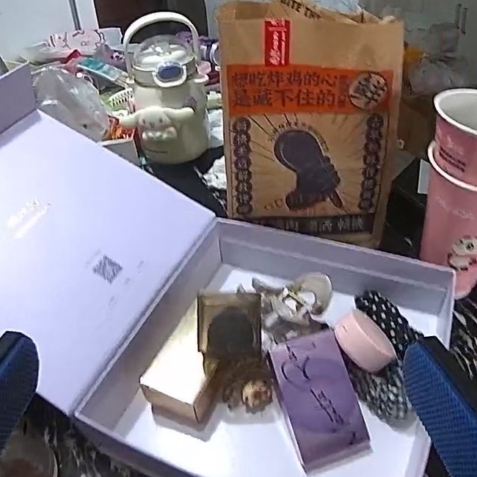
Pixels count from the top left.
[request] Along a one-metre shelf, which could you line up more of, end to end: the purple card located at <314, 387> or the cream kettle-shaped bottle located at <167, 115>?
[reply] the purple card
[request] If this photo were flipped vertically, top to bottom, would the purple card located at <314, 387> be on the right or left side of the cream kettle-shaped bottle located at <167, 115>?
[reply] right
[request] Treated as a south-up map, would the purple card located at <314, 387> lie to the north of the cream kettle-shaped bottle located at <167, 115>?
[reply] yes
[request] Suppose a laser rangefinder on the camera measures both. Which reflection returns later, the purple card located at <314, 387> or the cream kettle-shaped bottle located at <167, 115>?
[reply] the cream kettle-shaped bottle
